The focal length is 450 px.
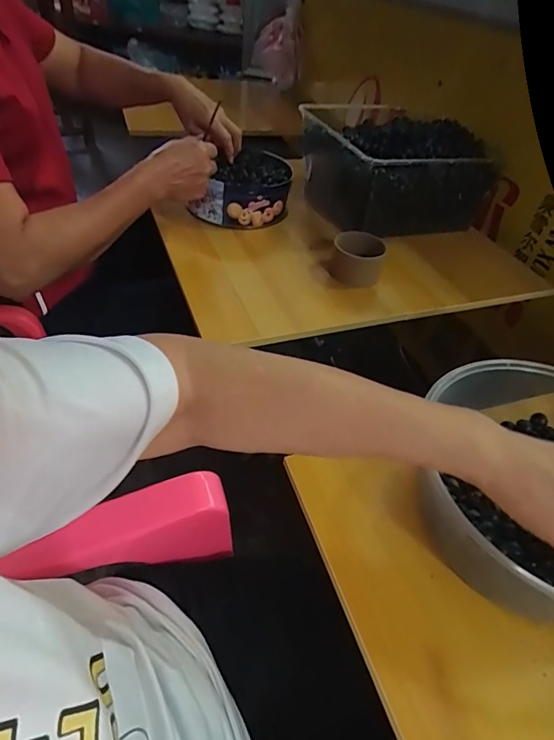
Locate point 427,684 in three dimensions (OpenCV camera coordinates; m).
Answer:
(0.109, 0.228, 0.327)

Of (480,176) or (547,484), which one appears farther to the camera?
(480,176)

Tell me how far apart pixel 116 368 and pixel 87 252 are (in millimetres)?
423

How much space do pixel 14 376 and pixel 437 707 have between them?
1.146ft

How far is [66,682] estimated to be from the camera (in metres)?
0.20

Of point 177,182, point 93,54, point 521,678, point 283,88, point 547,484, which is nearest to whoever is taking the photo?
point 547,484

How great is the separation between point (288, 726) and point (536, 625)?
25.0cm

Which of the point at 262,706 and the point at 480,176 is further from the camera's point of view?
the point at 480,176

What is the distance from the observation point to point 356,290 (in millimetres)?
708

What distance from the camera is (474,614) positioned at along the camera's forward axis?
0.36 metres

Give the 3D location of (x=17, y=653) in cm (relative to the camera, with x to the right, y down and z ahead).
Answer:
(-10.4, 11.3, 18.0)

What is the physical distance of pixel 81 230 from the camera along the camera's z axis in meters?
0.59

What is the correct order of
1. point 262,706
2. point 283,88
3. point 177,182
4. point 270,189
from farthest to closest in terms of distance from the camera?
1. point 283,88
2. point 270,189
3. point 177,182
4. point 262,706

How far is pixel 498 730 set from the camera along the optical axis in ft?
1.02

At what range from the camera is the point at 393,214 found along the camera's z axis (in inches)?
32.50

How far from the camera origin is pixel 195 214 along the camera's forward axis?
2.734 feet

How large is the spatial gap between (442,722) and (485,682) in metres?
0.04

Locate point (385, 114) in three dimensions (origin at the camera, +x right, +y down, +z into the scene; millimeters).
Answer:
(297, -695, 1229)

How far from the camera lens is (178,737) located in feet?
1.01

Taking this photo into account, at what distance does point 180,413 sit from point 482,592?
287mm

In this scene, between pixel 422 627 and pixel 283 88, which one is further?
pixel 283 88

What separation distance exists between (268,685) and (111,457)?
1.101 ft

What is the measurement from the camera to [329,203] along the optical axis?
3.010ft
